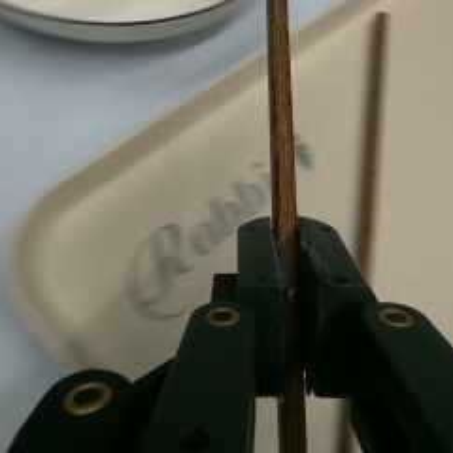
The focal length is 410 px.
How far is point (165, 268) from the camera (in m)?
0.156
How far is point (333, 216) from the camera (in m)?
0.173
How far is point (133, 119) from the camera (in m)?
0.186
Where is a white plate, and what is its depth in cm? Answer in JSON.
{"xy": [99, 25], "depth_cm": 16.9}
